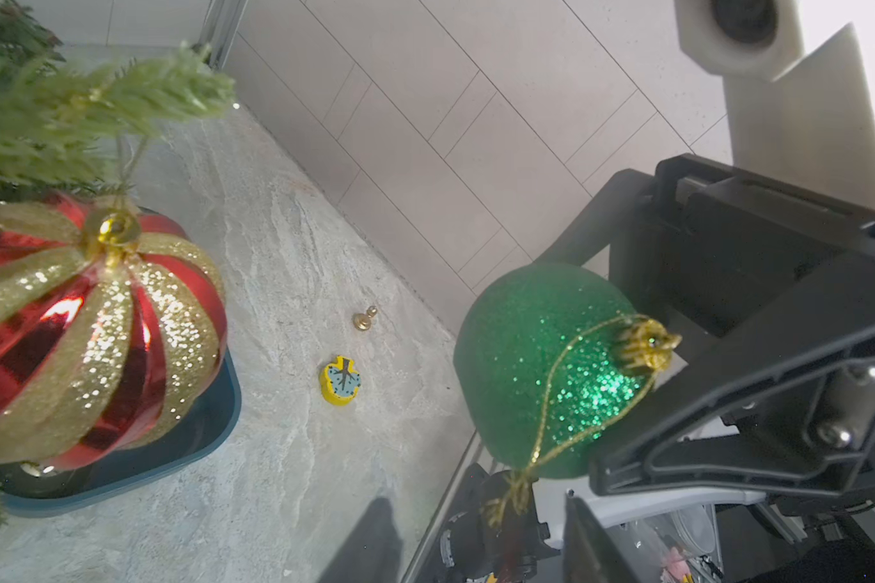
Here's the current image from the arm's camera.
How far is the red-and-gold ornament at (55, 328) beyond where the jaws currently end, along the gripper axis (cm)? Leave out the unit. 2.0
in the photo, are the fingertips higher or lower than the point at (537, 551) higher
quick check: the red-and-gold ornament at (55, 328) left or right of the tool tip left
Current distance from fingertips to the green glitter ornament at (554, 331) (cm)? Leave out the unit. 4.2
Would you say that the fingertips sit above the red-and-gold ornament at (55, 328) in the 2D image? no
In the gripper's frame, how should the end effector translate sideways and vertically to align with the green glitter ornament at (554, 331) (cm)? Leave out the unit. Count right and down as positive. 1.9, -2.2
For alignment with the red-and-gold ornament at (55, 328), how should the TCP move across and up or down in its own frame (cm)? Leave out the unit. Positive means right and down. -9.9, -3.1
